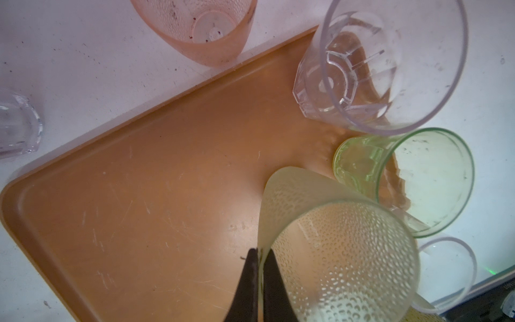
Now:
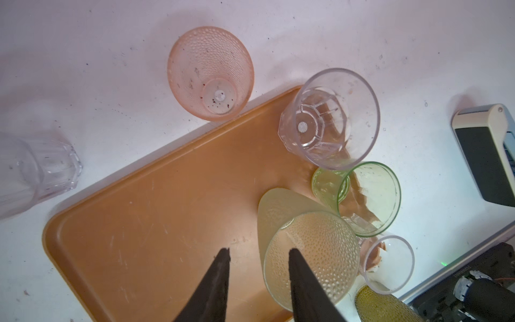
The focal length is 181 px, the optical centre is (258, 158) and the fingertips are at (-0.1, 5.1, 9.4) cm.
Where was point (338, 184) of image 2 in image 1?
[378, 162]
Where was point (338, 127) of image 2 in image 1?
[380, 82]
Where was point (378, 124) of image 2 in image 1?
[461, 64]
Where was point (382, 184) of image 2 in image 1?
[439, 165]
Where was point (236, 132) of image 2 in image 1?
[237, 88]
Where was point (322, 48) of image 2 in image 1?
out of view
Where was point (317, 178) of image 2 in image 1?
[342, 154]
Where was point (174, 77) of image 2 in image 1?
out of view
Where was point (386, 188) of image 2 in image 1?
[445, 171]
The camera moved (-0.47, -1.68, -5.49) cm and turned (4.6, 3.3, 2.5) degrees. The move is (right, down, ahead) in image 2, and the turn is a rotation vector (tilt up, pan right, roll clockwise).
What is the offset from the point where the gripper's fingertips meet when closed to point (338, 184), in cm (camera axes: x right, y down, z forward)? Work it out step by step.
Same point in image 1: (378, 162)
Lens distortion: small
Corrected for the turn = (378, 162) rotated by (-4.6, -3.3, -2.5) degrees = (364, 171)
Disparity in x = 364 - 338 = 26 px
Pixels from centre = 364 - 258 = 106 px
Depth = (focal length * move right - pixels from centre * move ahead) / disparity = (181 * (-0.47) - 106 * (-5.49)) / 26 = (-85.07 - (-581.94)) / 26 = 496.87 / 26 = 19.1 cm
Right of the camera = (x - centre x) * depth / focal length = (338 - 258) * 19.1 / 181 = 8.4 cm
Down from the camera = (y - centre y) * depth / focal length = (184 - 158) * 19.1 / 181 = 2.7 cm
Offset = (right, down, depth) - fingertips = (8.4, 2.7, 19.1) - (-0.1, 5.1, 9.4) = (8.5, -2.4, 9.7) cm
If I closed now, would that point be between the fingertips? no
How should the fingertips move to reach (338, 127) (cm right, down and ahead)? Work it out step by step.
Same point in image 1: (380, 82)
Lens distortion: small
Corrected for the turn = (380, 82) rotated by (-4.6, -3.3, -2.5) degrees = (359, 96)
Disparity in y = 96 - 127 = -31 px
Pixels from centre = 96 - 158 = -62 px
Depth = (focal length * move down - pixels from centre * move ahead) / disparity = (181 * (-1.68) - (-62) * (-5.49)) / (-31) = (-304.08 - 340.38) / (-31) = -644.46 / (-31) = 20.8 cm
Right of the camera ~ 9.2 cm
Down from the camera ~ -3.3 cm
Offset = (right, down, depth) - fingertips = (9.2, -3.3, 20.8) - (-0.1, 5.1, 9.4) = (9.3, -8.4, 11.4) cm
If I closed now, would that point be between the fingertips? no
